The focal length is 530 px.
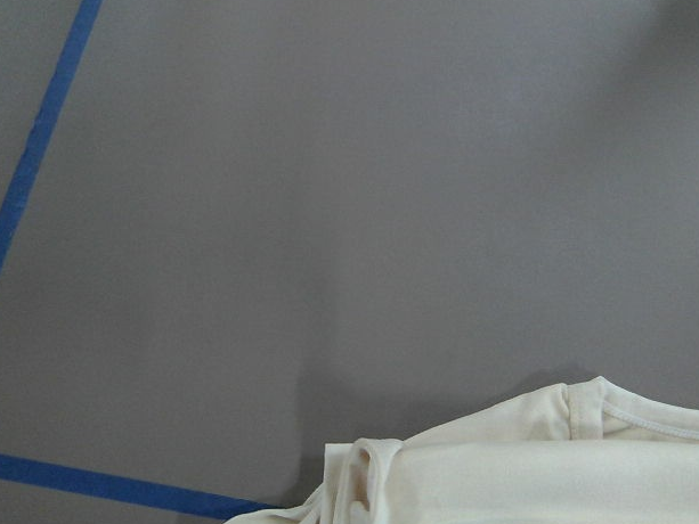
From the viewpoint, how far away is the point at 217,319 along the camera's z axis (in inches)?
10.14

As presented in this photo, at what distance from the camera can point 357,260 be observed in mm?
277

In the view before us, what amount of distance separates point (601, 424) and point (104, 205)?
0.273 metres

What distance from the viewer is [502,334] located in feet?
0.918

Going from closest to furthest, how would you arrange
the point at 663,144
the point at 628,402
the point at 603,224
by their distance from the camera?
the point at 628,402
the point at 603,224
the point at 663,144

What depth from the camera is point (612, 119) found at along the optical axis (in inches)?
12.75

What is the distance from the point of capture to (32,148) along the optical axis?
0.262m

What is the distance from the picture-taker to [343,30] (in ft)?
1.008

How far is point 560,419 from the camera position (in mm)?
267

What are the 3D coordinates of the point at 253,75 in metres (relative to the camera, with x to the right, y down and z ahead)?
(-0.052, -0.102, 0.291)

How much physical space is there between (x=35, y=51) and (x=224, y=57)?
0.311 ft

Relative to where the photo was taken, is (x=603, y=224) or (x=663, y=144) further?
(x=663, y=144)

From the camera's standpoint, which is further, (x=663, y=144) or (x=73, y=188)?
(x=663, y=144)

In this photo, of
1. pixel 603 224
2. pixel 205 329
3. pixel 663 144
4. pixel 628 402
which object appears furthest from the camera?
pixel 663 144

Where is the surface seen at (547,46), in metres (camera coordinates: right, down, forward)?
(0.122, -0.133, 0.328)

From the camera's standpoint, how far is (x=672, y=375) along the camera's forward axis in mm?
288

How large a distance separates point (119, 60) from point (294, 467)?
0.742 ft

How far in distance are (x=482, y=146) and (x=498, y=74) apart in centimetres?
4.9

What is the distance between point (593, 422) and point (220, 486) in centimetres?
18.6

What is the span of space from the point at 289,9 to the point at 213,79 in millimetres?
62

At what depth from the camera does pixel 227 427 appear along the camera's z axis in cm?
24.6

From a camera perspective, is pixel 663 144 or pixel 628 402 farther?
pixel 663 144

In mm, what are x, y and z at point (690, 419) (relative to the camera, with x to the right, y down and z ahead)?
(181, 84, 280)
